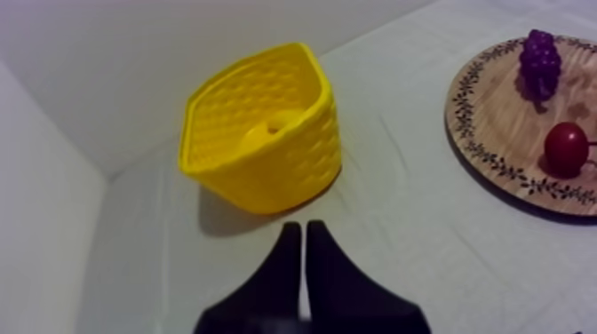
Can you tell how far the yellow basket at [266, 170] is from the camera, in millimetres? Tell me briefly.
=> About 350 millimeters from the camera.
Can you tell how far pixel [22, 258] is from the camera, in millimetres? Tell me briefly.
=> About 400 millimeters from the camera.
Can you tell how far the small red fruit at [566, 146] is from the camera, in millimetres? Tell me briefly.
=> About 252 millimeters from the camera.
